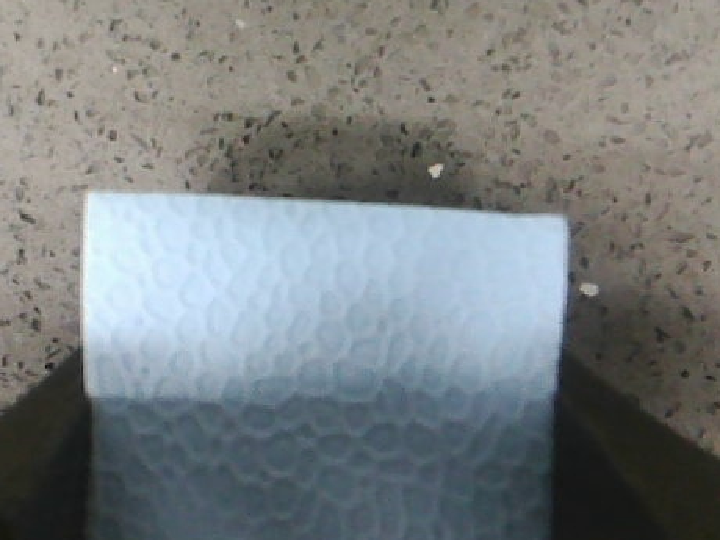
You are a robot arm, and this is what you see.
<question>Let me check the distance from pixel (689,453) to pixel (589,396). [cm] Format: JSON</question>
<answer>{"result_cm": 1.4}</answer>
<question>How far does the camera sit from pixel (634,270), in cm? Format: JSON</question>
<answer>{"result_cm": 15.4}</answer>
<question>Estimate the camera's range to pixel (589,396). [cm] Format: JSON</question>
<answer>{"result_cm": 9.7}</answer>
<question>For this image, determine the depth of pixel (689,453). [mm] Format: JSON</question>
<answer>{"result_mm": 86}</answer>
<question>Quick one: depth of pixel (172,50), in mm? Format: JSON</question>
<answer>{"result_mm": 152}</answer>
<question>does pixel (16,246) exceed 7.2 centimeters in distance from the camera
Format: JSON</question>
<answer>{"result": true}</answer>
